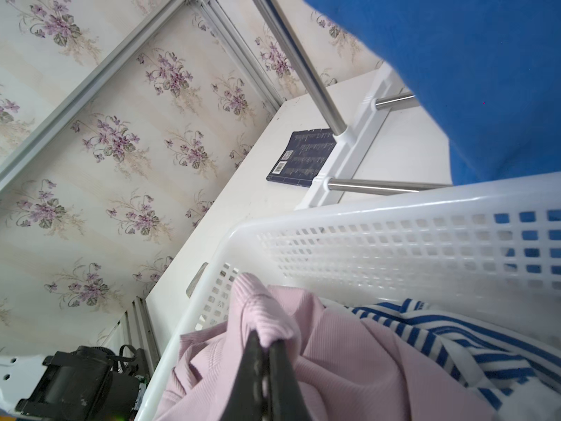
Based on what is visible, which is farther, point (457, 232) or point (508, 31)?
point (457, 232)

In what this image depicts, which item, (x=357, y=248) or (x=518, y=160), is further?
(x=357, y=248)

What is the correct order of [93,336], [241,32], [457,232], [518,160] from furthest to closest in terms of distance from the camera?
[241,32] → [93,336] → [457,232] → [518,160]

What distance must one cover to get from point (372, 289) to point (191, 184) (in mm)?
616

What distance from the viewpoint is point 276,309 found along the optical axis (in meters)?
0.09

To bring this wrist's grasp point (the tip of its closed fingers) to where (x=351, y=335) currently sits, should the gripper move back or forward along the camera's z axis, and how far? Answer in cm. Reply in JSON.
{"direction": "forward", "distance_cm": 7.6}

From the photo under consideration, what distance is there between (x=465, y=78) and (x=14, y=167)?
0.73 m

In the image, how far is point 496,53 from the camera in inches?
4.49

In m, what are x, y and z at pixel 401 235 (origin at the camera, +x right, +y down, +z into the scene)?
(0.096, 0.019, 0.195)

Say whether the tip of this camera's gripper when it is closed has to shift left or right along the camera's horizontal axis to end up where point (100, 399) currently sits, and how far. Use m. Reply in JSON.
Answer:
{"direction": "left", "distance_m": 0.258}

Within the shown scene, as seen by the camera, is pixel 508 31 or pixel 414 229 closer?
pixel 508 31

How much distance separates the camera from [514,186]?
14.4cm

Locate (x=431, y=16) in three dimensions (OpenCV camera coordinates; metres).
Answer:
(0.061, -0.074, 0.101)

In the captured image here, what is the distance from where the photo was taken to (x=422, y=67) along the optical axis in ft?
0.37

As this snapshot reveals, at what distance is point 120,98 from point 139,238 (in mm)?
351

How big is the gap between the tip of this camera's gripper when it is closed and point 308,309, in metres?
0.13

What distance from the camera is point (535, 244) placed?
0.505 ft

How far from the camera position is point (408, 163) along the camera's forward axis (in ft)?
1.10

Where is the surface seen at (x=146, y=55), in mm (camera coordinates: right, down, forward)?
(-355, -383, 598)

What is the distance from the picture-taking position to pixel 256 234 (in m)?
0.29

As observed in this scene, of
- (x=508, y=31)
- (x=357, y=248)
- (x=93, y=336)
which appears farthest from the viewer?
(x=93, y=336)

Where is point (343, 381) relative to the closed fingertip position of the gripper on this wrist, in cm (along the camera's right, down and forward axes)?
(4.3, 4.5, 4.9)

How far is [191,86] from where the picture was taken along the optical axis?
2.221ft

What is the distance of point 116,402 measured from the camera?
34.6cm

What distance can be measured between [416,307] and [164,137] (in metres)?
0.69

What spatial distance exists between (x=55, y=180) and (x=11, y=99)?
17.1cm

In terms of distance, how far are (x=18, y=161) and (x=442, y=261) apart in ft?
2.42
